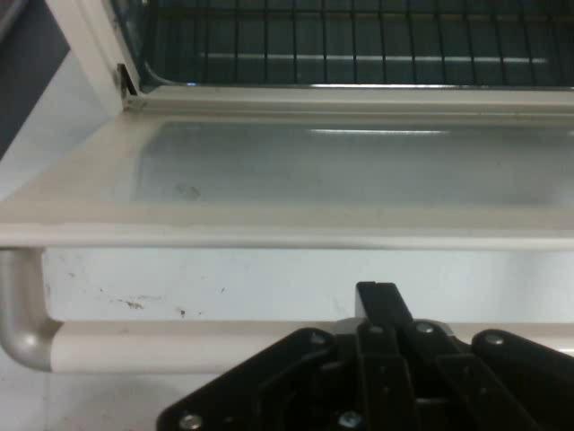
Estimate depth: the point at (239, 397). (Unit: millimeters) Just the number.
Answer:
110
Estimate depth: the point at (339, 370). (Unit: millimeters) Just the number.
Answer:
128
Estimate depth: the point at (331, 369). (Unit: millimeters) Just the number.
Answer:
127
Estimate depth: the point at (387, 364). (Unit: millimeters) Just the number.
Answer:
114
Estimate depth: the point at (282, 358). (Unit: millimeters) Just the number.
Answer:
123
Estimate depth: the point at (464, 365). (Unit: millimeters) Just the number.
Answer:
114
